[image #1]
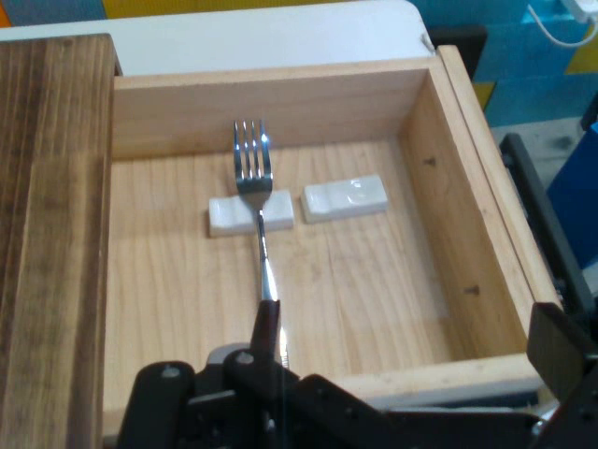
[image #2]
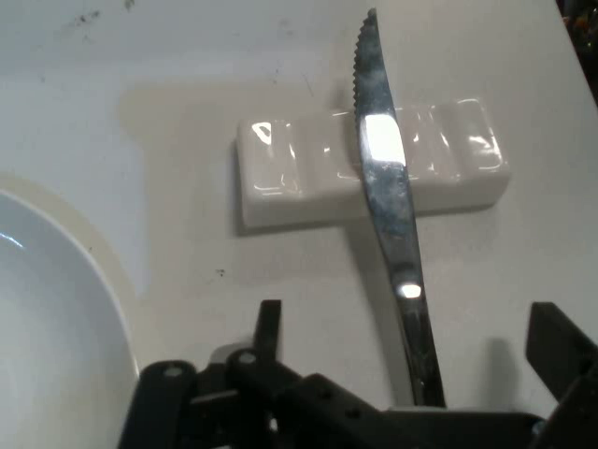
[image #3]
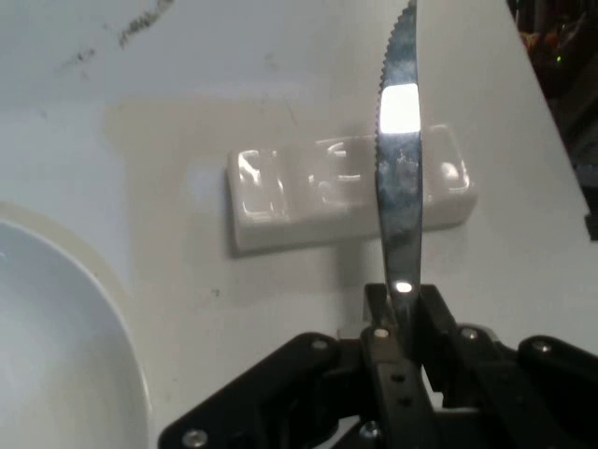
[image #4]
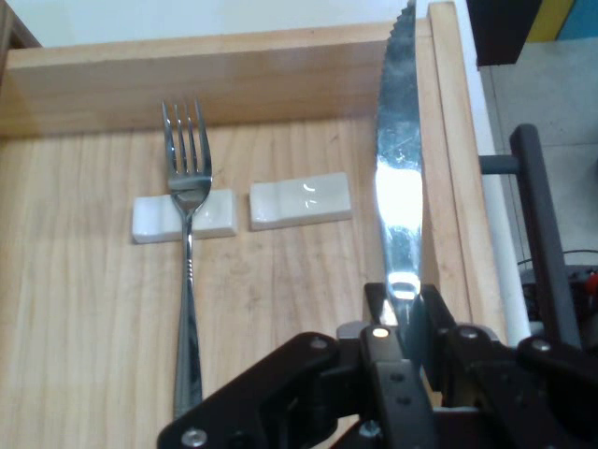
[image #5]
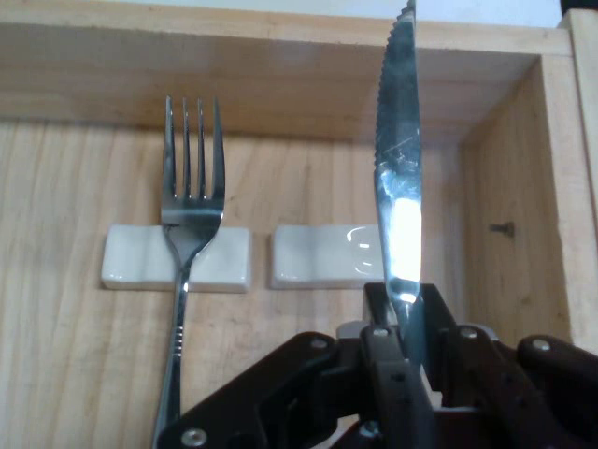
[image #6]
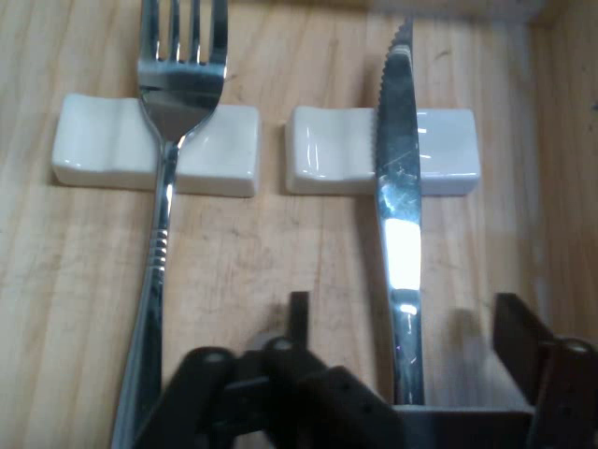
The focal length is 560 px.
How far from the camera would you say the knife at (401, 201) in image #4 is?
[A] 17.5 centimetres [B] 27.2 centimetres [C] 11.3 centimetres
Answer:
[A] 17.5 centimetres
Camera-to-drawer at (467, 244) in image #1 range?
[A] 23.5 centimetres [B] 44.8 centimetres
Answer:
[B] 44.8 centimetres
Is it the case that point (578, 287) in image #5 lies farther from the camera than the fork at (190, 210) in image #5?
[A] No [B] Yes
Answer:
[A] No
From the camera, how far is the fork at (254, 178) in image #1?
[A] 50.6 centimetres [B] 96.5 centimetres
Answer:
[A] 50.6 centimetres
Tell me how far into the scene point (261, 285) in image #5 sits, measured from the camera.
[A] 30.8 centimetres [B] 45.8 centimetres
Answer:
[A] 30.8 centimetres
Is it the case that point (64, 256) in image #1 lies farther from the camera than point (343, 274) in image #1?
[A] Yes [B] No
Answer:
[B] No
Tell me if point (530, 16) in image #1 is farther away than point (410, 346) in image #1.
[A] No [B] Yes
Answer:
[B] Yes
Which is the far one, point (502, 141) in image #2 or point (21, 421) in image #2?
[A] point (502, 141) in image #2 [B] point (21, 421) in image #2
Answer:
[A] point (502, 141) in image #2
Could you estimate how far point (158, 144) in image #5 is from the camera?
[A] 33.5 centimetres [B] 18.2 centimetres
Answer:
[A] 33.5 centimetres
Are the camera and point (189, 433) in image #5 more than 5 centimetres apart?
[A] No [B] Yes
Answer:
[B] Yes
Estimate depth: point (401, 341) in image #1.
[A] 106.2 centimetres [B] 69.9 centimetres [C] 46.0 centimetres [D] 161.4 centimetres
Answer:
[C] 46.0 centimetres
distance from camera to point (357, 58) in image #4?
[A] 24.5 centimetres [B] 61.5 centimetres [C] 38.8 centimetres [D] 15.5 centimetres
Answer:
[C] 38.8 centimetres
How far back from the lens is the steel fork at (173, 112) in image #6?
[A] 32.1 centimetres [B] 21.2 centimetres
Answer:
[B] 21.2 centimetres
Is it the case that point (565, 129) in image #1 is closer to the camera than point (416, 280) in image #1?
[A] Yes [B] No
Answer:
[B] No
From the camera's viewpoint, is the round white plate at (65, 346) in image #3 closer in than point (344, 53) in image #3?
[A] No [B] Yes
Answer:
[B] Yes
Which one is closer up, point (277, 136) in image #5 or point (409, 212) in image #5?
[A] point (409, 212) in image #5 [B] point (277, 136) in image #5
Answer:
[A] point (409, 212) in image #5
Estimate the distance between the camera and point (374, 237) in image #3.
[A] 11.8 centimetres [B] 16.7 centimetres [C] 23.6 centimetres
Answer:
[C] 23.6 centimetres
